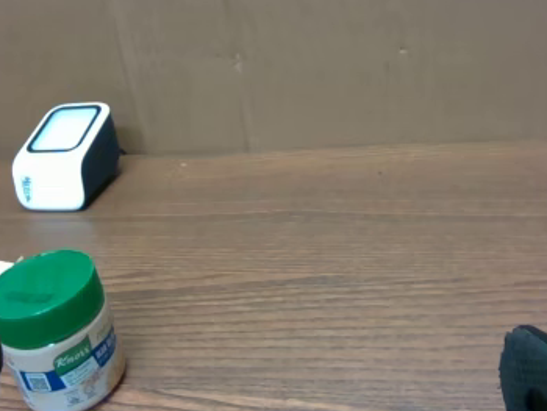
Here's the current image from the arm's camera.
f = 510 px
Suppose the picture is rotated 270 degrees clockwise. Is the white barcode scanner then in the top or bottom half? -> bottom
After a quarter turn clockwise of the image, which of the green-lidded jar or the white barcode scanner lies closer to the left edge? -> the green-lidded jar
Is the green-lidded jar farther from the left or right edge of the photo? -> right
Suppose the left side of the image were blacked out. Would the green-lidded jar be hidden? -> yes
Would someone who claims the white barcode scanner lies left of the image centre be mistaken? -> no
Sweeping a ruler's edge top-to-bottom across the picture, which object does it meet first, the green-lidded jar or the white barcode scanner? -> the white barcode scanner
